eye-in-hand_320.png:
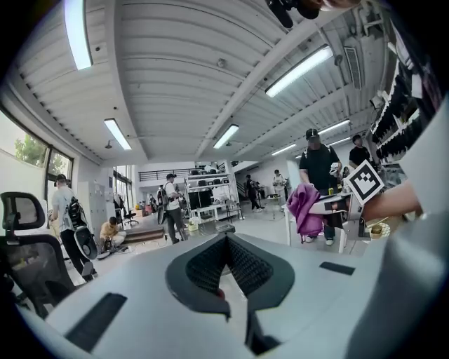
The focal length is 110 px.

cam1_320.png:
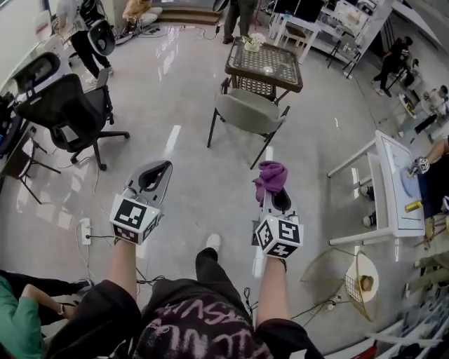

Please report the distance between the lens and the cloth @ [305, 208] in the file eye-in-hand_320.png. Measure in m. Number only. 0.21
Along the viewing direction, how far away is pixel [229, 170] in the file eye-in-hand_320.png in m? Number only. 5.10
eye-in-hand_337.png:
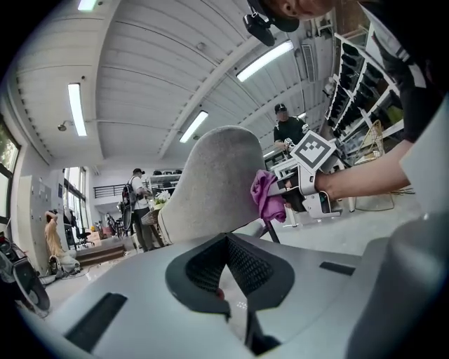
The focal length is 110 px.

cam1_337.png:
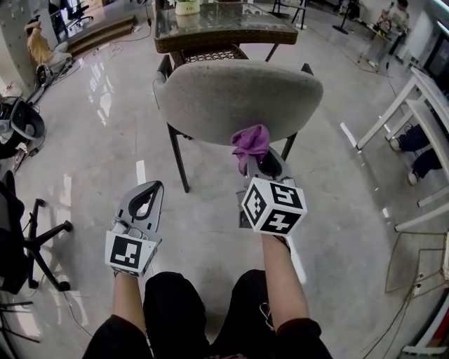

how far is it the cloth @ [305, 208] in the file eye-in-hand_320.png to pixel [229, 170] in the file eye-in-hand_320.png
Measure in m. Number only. 4.92
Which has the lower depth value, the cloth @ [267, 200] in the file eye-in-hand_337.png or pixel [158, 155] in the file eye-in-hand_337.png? cloth @ [267, 200] in the file eye-in-hand_337.png
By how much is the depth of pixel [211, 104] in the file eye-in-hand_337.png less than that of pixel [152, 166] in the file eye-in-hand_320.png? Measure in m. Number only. 2.98
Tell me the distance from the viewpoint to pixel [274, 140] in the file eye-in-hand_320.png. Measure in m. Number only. 4.19
